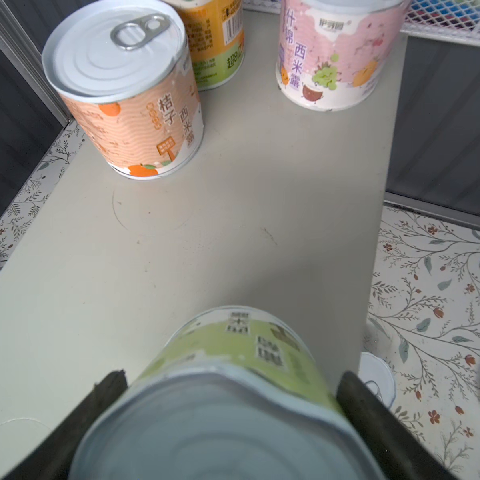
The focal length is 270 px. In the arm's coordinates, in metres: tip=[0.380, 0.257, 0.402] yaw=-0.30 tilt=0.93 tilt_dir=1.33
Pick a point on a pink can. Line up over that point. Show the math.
Pink can: at (337, 35)
Spot straight below the gripper: (236, 384)
Gap right in the image ≈ 0.063 m
Gap up in the image ≈ 0.159 m
Image right, in the arm's axes = (cos(yaw), sin(yaw)) = (cos(-0.30), sin(-0.30)) = (0.955, -0.296)
Image up, in the arm's axes = (-sin(yaw), cos(yaw)) = (0.296, 0.955)
Move = gap right × image right + gap up × image up = 0.063 × (0.955, -0.296) + 0.159 × (0.296, 0.955) = (0.107, 0.133) m
New position = tip + move = (0.380, 0.257) + (0.107, 0.133) = (0.487, 0.390) m
Distance to move = √(0.107² + 0.133²) = 0.171 m
Lined up to begin with (within 0.02 m)? 0.171 ≥ 0.02, so no
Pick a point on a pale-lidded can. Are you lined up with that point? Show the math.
Pale-lidded can: at (116, 52)
Spot straight below the gripper: (236, 384)
Gap right in the image ≈ -0.055 m
Gap up in the image ≈ 0.145 m
Image right, in the arm's axes = (cos(yaw), sin(yaw)) = (cos(-0.30), sin(-0.30)) = (0.955, -0.296)
Image up, in the arm's axes = (-sin(yaw), cos(yaw)) = (0.296, 0.955)
Move = gap right × image right + gap up × image up = -0.055 × (0.955, -0.296) + 0.145 × (0.296, 0.955) = (-0.010, 0.155) m
New position = tip + move = (0.380, 0.257) + (-0.010, 0.155) = (0.370, 0.412) m
Distance to move = √((-0.010)² + 0.155²) = 0.155 m
Lined up (within 0.02 m)? 0.155 ≥ 0.02, so no
